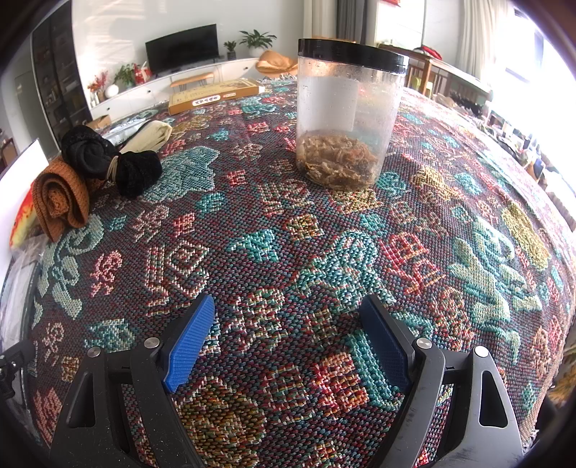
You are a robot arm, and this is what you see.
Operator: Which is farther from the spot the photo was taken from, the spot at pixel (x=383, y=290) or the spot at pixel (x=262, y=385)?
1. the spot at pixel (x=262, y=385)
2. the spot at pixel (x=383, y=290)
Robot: 2
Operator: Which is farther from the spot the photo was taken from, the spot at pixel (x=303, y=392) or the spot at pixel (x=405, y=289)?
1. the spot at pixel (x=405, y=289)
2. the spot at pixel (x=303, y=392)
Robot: 1
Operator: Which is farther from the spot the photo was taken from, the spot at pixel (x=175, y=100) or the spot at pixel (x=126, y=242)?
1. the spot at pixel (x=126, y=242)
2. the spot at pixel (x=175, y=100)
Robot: 2
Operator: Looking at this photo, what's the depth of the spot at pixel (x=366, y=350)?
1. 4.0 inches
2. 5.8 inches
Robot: 1
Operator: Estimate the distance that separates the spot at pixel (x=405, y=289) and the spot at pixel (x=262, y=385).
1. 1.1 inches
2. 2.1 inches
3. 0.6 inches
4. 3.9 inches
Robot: 4
